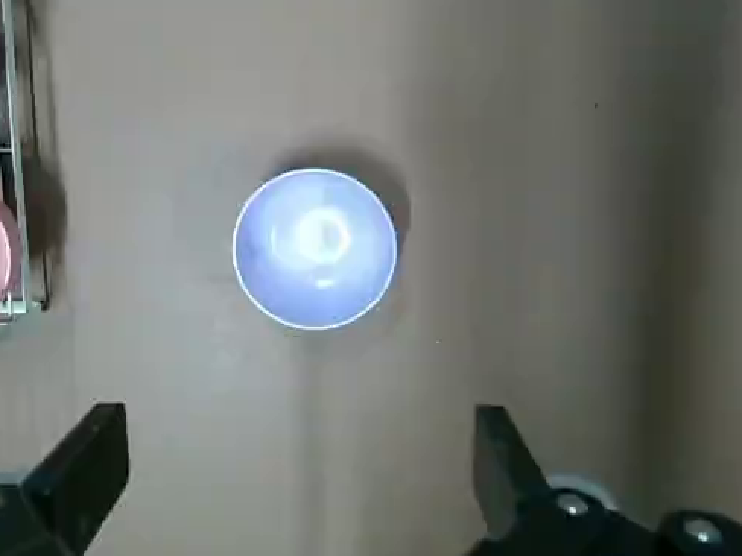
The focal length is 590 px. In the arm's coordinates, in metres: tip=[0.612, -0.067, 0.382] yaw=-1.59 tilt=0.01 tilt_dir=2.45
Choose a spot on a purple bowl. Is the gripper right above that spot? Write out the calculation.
Purple bowl: pixel (313, 249)
Spot straight below the gripper: (336, 223)
Error right in the picture ≈ -0.020 m
Error up in the picture ≈ -0.024 m
Picture right, in the arm's axes = (cos(yaw), sin(yaw)) = (cos(-1.59), sin(-1.59)) = (-0.019, -1.000)
Picture up, in the arm's axes = (-sin(yaw), cos(yaw)) = (1.000, -0.019)
Move = error right × picture right + error up × picture up = -0.020 × (-0.019, -1.000) + (-0.024) × (1.000, -0.019) = (-0.024, 0.020) m
Target = tip + move = (0.612, -0.067) + (-0.024, 0.020) = (0.588, -0.047) m
Distance to move = √((-0.024)² + 0.020²) = 0.031 m
Lined up (within 0.02 m)? 0.031 ≥ 0.02, so no
